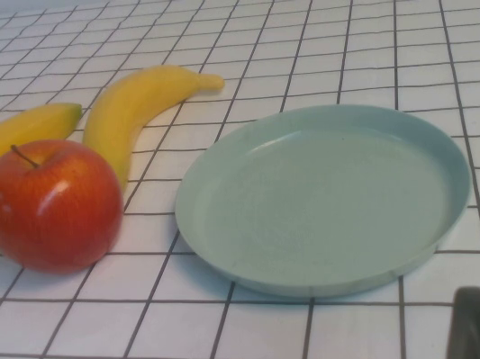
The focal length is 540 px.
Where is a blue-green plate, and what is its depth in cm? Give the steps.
Pixel: (324, 202)
Opposite edges: (178, 227), (469, 174)
Size in the image = √((469 - 178)² + (227 - 174)²) = 296 px
True size ≈ 18.8 cm
Depth = focal length · true size / size in the image = 540 · 18.8 / 296 = 34.3 cm
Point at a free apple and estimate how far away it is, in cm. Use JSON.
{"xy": [57, 205], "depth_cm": 30.5}
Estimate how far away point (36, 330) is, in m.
0.317
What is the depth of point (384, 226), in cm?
34.0
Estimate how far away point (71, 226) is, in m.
0.313
